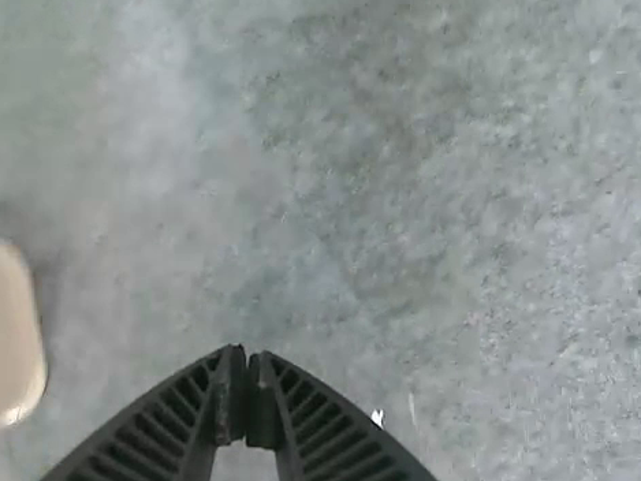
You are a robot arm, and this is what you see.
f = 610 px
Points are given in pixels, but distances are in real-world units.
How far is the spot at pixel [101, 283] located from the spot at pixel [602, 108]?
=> 215 mm.
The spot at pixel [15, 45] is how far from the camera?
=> 241 mm.
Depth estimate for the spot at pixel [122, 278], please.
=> 244 mm.
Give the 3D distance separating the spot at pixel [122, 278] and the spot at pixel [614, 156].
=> 206 mm.
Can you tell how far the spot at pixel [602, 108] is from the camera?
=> 260 mm.
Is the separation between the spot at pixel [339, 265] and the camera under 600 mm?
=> Yes.
